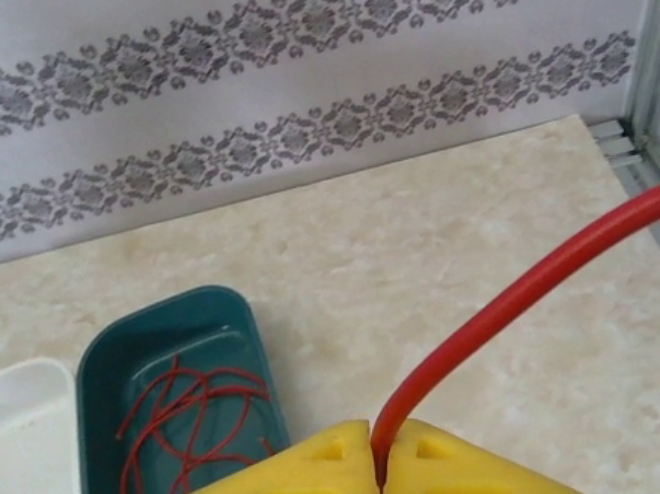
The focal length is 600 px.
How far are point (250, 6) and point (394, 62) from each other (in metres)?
0.152

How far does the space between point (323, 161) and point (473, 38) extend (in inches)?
8.46

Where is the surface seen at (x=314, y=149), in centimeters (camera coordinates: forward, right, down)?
(66.8, -1.7, -11.0)

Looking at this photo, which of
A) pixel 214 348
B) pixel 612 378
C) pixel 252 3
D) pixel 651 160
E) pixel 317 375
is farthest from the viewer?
pixel 651 160

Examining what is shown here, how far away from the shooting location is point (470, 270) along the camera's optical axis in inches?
23.10

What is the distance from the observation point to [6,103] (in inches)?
22.59

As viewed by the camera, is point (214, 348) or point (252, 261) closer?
point (214, 348)

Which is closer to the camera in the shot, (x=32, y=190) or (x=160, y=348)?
(x=160, y=348)

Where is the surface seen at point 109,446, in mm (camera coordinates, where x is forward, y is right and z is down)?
(532, -191, 173)

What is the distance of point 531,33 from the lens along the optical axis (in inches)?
22.92

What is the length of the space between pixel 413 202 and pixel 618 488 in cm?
34.0

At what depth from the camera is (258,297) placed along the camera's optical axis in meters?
0.627

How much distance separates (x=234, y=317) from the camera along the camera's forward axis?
58.3cm

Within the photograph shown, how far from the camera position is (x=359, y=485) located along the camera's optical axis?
0.232 feet

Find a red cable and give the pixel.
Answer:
(567, 261)

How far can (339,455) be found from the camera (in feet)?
0.268

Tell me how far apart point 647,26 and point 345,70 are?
317 mm

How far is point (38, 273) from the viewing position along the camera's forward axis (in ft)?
2.360
